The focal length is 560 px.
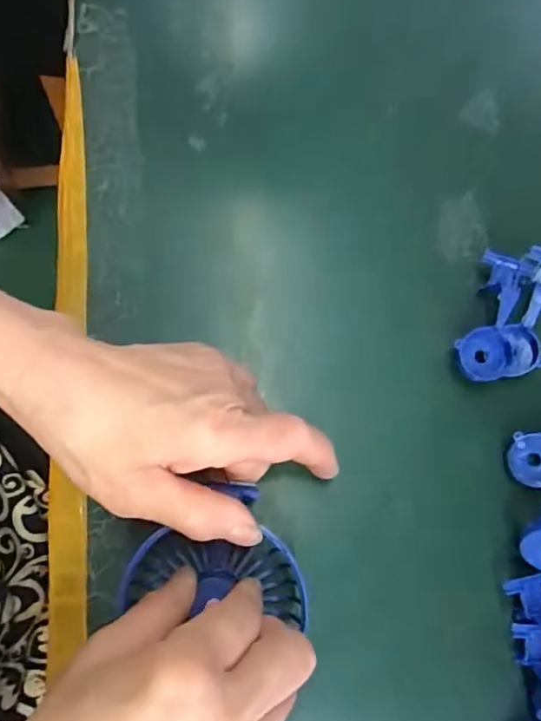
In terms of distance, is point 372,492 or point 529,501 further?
point 372,492

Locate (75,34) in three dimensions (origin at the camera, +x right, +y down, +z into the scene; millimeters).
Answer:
(-127, -208, 379)

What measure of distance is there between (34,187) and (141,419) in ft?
3.203

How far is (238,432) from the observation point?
0.774ft

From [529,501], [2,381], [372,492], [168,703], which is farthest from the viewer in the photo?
[372,492]

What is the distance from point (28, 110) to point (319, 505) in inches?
33.42

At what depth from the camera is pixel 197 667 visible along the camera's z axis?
195mm

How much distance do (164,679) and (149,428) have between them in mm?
94

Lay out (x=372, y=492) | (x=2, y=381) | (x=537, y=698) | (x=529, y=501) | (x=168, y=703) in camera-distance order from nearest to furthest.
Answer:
(x=168, y=703), (x=2, y=381), (x=537, y=698), (x=529, y=501), (x=372, y=492)

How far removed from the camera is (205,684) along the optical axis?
192 mm

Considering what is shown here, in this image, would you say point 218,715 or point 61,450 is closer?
point 218,715

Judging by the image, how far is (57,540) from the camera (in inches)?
11.35

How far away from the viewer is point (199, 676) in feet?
0.634

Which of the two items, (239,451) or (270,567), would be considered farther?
(270,567)

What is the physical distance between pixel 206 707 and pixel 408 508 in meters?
0.176

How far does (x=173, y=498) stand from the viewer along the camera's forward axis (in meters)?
0.239

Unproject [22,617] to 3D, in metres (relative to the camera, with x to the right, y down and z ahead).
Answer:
(-0.161, 0.166, 0.343)

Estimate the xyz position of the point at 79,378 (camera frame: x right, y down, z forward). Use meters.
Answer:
(-0.080, 0.008, 0.232)

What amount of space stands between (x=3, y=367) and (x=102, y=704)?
13.7 cm

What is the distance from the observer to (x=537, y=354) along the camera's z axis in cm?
31.9

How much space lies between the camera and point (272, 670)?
0.702 ft

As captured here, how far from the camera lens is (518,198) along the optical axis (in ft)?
1.384
